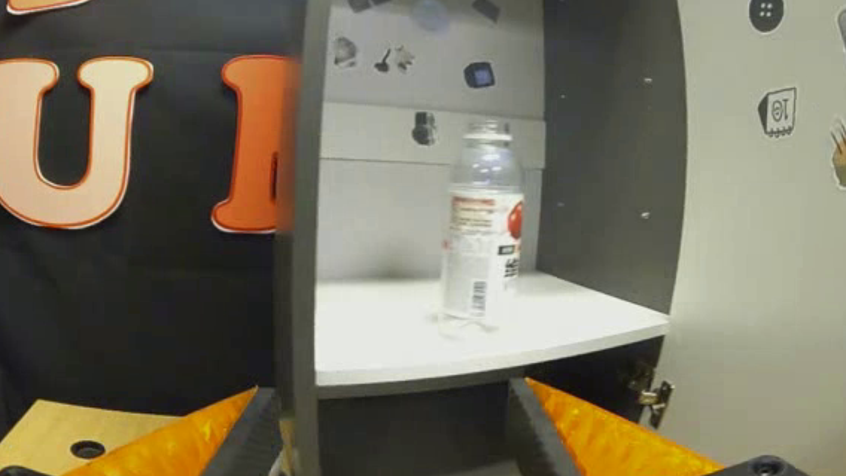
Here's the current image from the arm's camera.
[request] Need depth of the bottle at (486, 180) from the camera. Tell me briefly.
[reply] Around 36.3 cm.
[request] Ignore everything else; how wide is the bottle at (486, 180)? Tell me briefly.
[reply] 6.0 cm wide.
